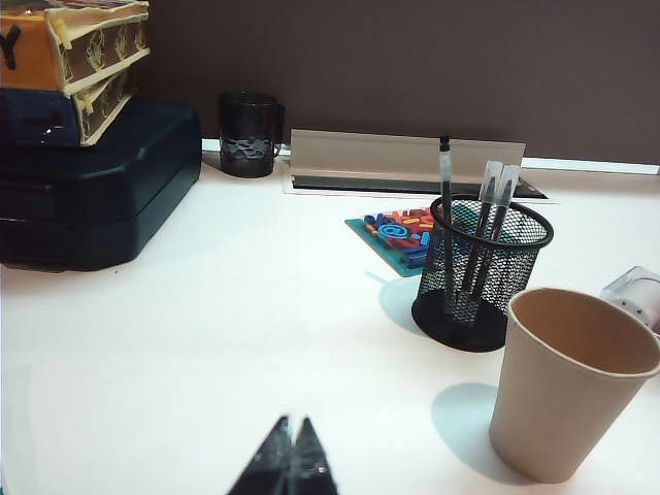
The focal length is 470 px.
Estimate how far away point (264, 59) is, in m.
0.650
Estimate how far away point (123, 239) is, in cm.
41.1
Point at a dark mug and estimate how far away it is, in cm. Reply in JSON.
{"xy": [249, 135], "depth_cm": 61.9}
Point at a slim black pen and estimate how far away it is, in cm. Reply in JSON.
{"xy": [446, 175], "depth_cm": 36.4}
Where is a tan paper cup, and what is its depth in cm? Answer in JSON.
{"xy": [572, 383], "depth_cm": 22.7}
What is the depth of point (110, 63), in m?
0.469
